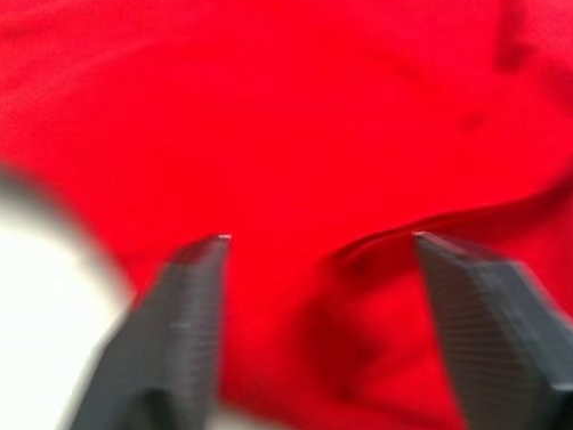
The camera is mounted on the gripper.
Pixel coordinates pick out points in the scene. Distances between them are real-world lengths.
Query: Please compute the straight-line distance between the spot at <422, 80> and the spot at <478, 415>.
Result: 125 millimeters
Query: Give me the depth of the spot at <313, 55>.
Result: 169 millimeters
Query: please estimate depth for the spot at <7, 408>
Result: 107 millimeters
